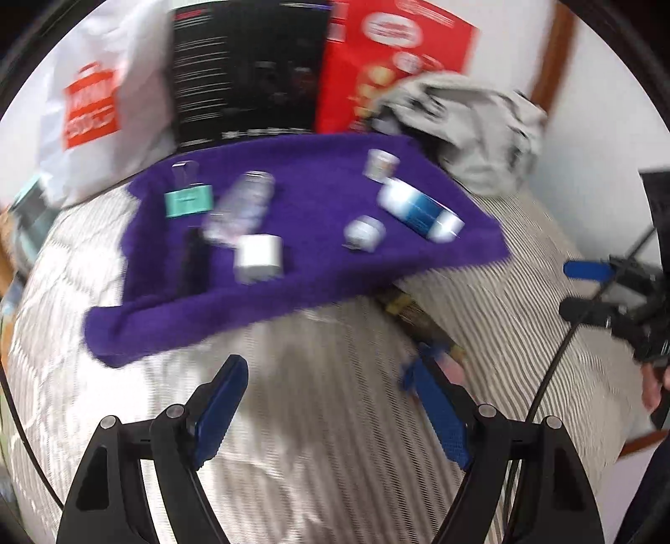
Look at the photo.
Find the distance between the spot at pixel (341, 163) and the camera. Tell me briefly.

The distance from the camera to the spot at pixel (341, 163) is 29.9 cm.

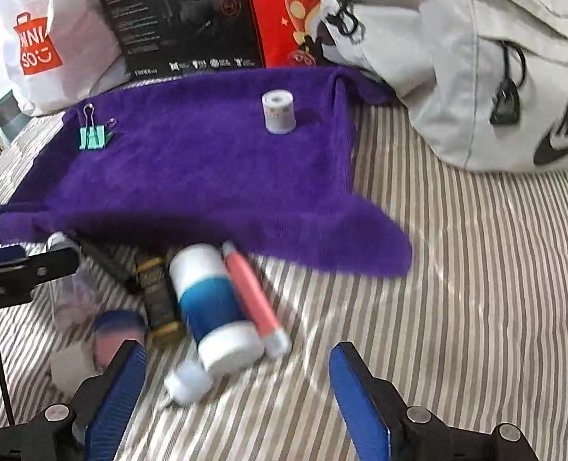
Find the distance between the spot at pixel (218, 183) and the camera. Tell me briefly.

The distance from the camera to the spot at pixel (218, 183) is 27.9 cm.

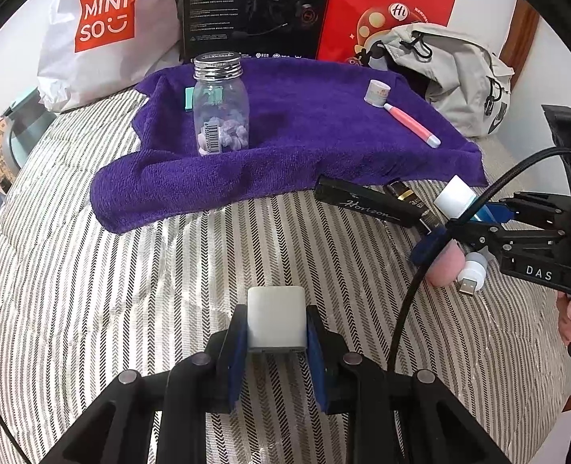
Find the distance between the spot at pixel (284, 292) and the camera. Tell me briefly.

The distance from the camera to the spot at pixel (284, 292) is 10.8 cm.

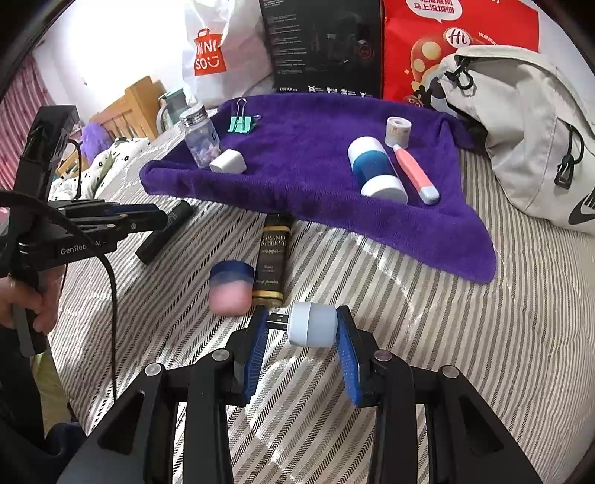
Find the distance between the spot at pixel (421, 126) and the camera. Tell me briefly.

The distance from the camera to the spot at pixel (421, 126) is 23.5 cm.

